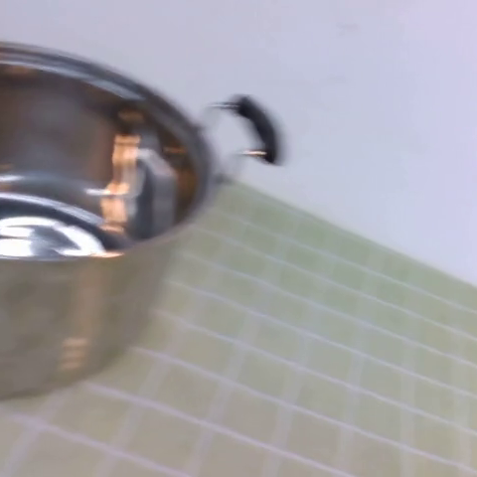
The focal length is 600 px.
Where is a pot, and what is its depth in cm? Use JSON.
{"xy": [84, 209], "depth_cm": 49.4}
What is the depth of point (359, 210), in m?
0.648
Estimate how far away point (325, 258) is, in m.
0.598
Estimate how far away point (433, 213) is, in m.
0.636
